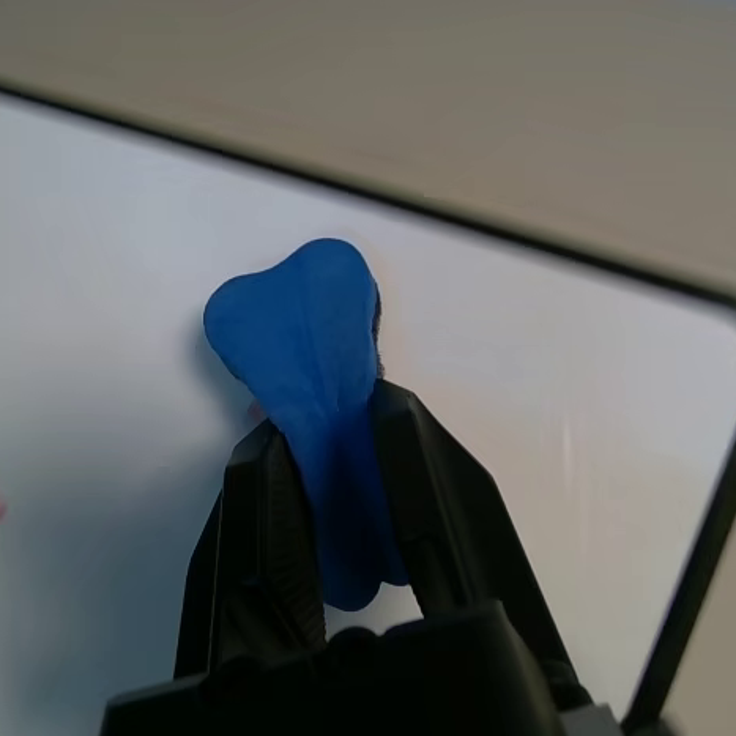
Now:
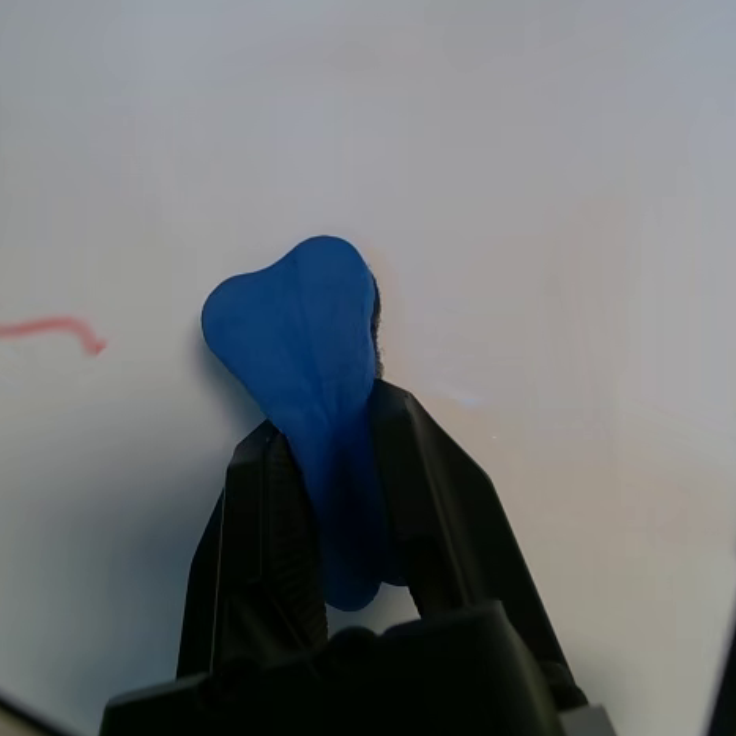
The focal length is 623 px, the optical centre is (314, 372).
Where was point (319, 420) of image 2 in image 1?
moved
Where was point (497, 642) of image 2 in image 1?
on the gripper
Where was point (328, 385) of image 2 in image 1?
moved
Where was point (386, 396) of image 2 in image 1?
on the gripper
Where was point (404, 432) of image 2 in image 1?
on the gripper
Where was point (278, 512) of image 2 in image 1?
on the gripper
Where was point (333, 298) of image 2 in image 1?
moved
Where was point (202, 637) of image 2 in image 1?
on the gripper
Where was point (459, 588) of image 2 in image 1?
on the gripper
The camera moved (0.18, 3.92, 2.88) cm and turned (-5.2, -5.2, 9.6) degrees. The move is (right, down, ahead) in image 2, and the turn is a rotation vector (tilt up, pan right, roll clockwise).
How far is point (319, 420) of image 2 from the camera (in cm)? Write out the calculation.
Match in image 1: it moved, so can't triangulate
Depth by eye ≈ 12.5 cm
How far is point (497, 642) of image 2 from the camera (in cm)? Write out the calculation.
Match in image 1: it moves with the camera, so can't triangulate
Depth by eye ≈ 6.3 cm
